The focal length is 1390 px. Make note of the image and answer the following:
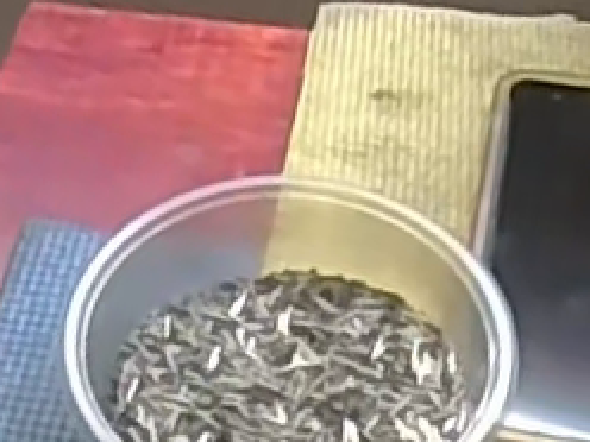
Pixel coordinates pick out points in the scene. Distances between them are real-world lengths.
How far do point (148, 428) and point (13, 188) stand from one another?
144 mm

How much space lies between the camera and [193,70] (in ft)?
1.720

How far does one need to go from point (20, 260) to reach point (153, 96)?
100 millimetres

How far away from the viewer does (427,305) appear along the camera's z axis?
1.305 ft

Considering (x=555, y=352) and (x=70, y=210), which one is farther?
(x=70, y=210)

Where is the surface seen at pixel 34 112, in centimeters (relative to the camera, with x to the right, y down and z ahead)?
(-9.5, -4.0, 50.6)

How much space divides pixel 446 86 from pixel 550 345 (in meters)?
0.128

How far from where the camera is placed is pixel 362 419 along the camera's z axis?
0.373 metres

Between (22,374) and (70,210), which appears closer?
(22,374)

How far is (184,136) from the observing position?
1.656ft

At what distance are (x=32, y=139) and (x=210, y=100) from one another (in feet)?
0.221

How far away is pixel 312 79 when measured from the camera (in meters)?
0.511

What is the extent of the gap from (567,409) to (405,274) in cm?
5.9

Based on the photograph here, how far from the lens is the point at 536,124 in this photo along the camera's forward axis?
1.549 feet

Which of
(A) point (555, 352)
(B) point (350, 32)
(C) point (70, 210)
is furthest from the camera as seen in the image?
(B) point (350, 32)

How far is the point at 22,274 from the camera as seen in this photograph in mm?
437

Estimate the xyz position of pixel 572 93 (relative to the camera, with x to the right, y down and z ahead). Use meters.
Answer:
(0.093, -0.043, 0.486)

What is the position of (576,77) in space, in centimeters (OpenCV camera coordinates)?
(9.8, -5.0, 50.2)

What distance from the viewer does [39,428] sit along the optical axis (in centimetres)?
39.7

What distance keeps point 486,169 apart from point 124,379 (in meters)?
0.151

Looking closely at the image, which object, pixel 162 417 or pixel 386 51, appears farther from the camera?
pixel 386 51

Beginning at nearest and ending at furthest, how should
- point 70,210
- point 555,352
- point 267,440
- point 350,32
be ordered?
point 267,440 < point 555,352 < point 70,210 < point 350,32

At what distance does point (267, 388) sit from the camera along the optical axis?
0.380 meters
